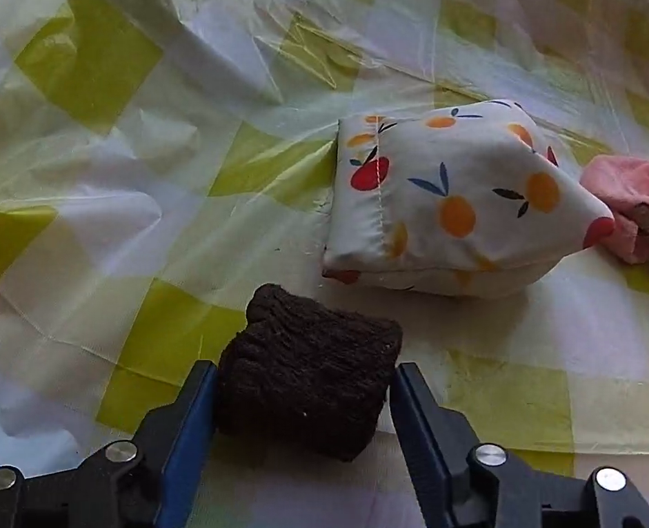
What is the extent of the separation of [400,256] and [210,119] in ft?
0.41

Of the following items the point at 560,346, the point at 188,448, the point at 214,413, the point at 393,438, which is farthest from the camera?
the point at 560,346

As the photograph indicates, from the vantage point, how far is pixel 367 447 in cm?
12.5

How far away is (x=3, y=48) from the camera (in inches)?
4.20

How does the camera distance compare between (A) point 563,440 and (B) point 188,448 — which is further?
(A) point 563,440

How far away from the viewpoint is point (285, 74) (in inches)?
9.23

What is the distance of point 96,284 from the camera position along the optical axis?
137 millimetres

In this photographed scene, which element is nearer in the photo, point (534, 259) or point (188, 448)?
point (188, 448)

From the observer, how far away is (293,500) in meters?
0.11

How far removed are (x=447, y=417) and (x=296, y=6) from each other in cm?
27.1

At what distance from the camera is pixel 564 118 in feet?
0.96

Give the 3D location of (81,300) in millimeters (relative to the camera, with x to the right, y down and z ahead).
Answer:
(-84, 13, 130)

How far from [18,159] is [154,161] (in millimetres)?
63

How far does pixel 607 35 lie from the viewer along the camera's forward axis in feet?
1.08

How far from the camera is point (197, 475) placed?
8.6 cm

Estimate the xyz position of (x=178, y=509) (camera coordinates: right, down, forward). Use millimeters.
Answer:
(-28, 49, 71)

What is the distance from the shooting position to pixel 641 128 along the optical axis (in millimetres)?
316

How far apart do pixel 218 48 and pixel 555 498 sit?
0.23 m

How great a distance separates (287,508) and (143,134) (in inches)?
6.22

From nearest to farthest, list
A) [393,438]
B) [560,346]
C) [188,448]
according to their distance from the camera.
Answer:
[188,448], [393,438], [560,346]

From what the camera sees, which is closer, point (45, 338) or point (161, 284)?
point (45, 338)

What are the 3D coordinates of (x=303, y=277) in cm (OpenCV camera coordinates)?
(-0.8, 0.5, 16.3)

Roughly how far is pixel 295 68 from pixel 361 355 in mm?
195
